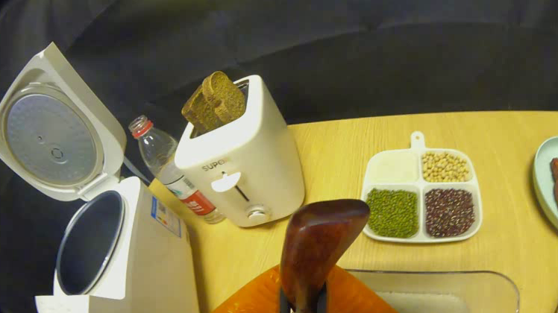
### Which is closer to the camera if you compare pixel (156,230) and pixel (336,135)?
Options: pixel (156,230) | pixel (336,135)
pixel (156,230)

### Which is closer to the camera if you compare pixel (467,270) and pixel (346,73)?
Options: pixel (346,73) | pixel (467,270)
pixel (467,270)

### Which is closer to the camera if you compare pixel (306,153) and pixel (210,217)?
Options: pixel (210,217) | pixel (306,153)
pixel (210,217)

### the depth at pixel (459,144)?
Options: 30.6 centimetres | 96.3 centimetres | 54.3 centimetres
30.6 centimetres

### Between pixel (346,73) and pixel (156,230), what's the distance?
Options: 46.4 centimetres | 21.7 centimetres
46.4 centimetres

